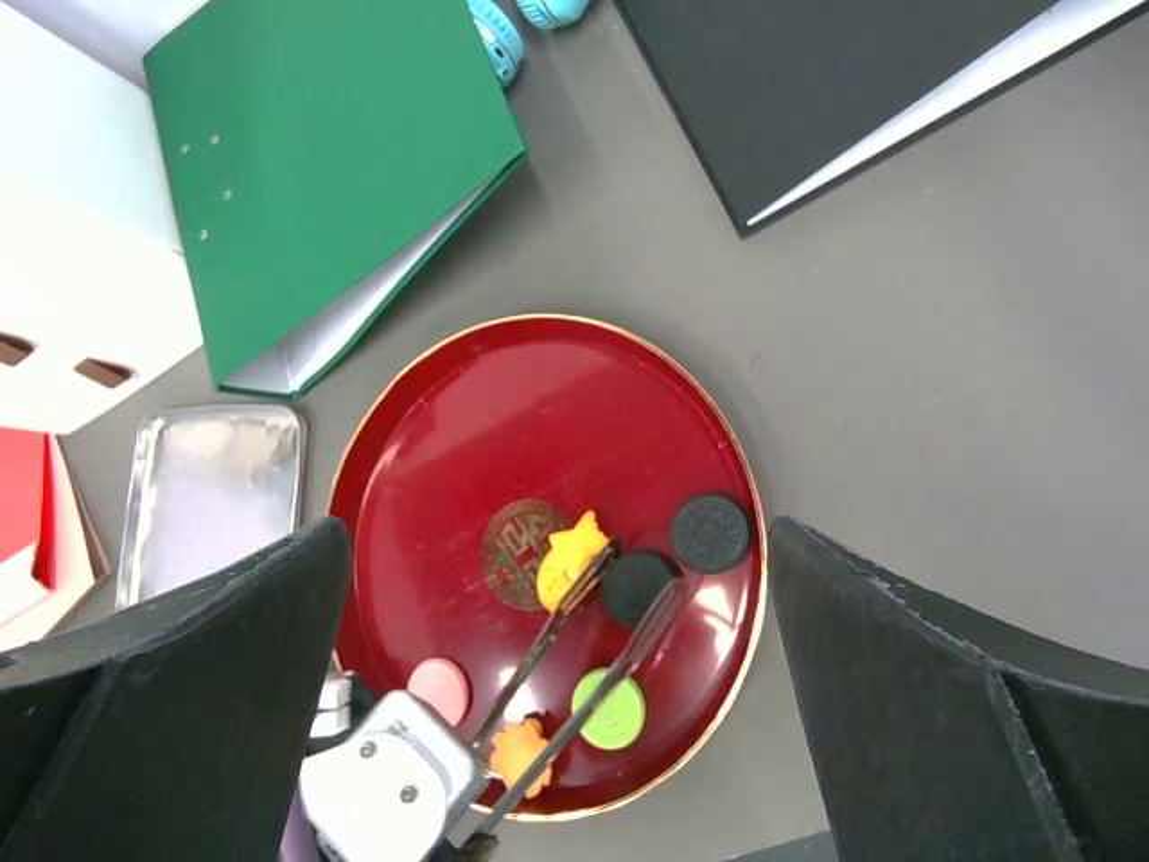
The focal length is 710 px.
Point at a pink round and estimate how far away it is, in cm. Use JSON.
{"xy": [438, 688], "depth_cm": 45.3}
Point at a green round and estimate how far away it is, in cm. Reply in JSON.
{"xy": [611, 708], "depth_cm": 40.5}
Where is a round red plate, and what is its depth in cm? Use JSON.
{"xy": [449, 449], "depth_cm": 48.4}
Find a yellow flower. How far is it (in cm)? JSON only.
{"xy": [571, 557], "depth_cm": 42.2}
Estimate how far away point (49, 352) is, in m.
0.544
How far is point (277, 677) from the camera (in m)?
0.111
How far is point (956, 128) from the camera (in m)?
0.389
